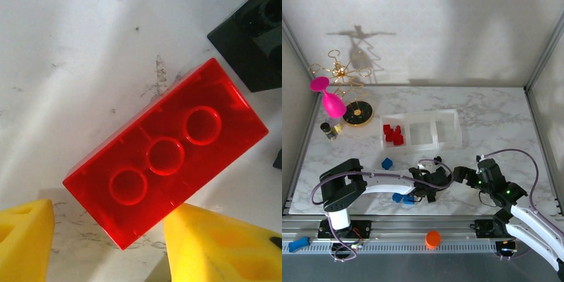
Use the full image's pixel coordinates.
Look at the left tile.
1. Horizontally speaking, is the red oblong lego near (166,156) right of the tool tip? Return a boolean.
True
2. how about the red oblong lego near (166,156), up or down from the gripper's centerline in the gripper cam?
up
